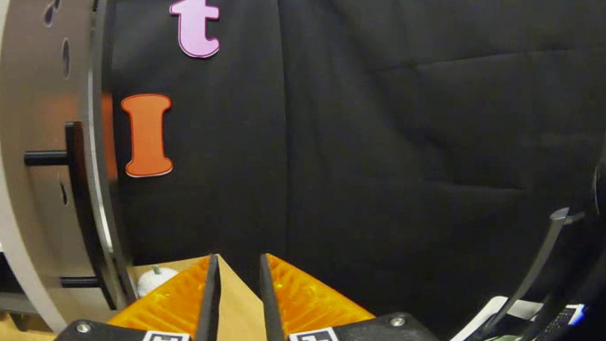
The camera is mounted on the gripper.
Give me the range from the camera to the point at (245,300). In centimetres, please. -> 76.3 cm
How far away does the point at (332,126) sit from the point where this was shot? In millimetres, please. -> 1021 mm
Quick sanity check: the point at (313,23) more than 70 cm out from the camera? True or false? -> True
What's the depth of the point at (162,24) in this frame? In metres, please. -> 0.799 m
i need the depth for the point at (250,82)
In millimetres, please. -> 1048 mm
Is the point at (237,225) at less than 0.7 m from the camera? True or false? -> False
